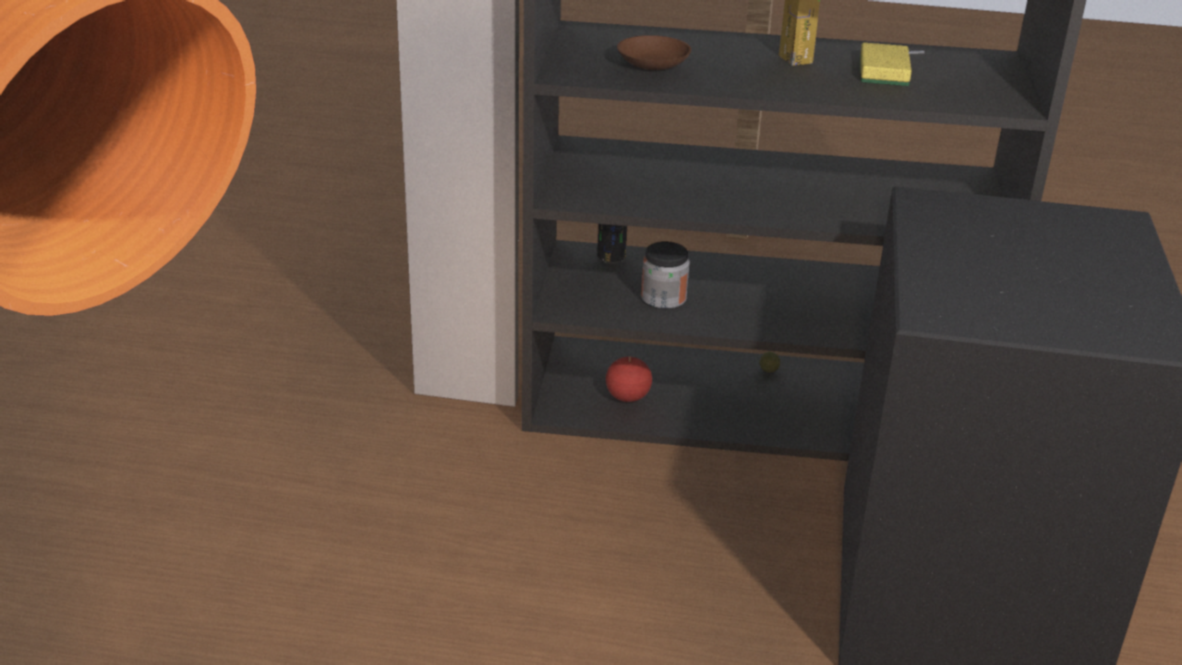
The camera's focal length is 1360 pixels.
Relative to the camera, the point at <0, 31> sits at a depth of 0.25 m.
Relative to the camera, the point at <203, 472> sits at a depth of 2.27 m.
Relative to the camera, the point at <1176, 111> sits at a depth of 3.79 m.
Relative to the camera, the point at <29, 90> sits at a depth of 0.33 m.
Relative to the camera, the point at <227, 30> sits at a depth of 0.29 m.
Relative to the camera, the point at <97, 119> sits at a depth of 0.33 m.
